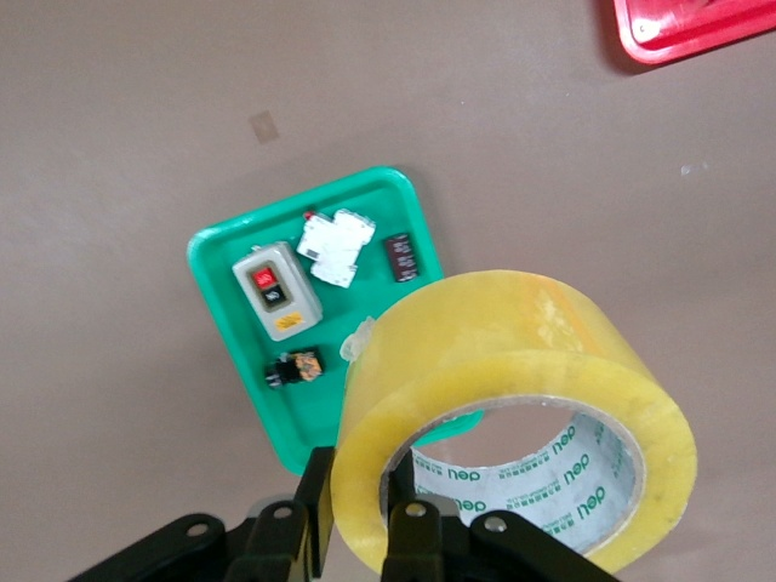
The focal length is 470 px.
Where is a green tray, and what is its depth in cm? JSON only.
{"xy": [297, 412], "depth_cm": 59.9}
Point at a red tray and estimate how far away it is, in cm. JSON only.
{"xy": [661, 30], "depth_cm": 47.4}
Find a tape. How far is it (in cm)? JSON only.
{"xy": [491, 338], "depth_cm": 12.4}
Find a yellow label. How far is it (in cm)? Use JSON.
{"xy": [286, 321], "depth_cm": 51.3}
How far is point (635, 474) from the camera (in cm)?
13.8
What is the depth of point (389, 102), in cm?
49.9
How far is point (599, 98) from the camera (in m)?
0.496
